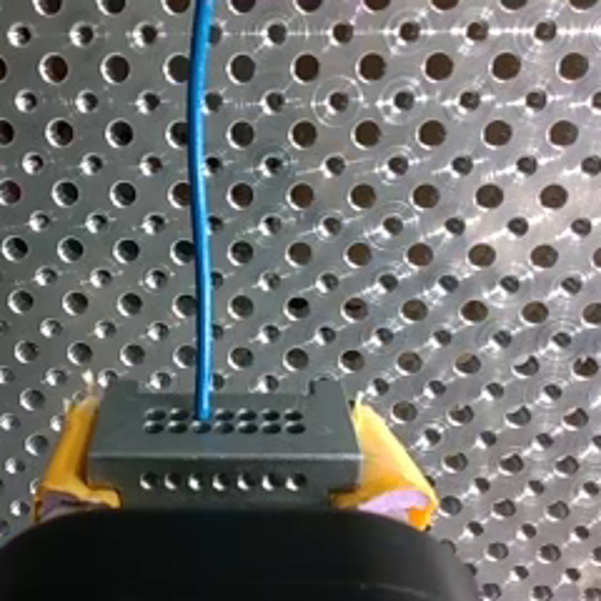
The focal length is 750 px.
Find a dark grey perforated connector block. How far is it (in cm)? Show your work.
Position in the image: (274, 454)
Edge pixels: (94, 443), (356, 446)
Span in the image = sqrt((356 - 94)^2 + (446 - 443)^2) = 262 px
Real span ≈ 4.0 cm
Distance from the camera = focal length * real span / span in the image = 750 * 4.0 / 262 = 11.5 cm
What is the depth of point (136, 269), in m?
0.266
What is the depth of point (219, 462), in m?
0.111
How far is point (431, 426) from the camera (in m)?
0.280
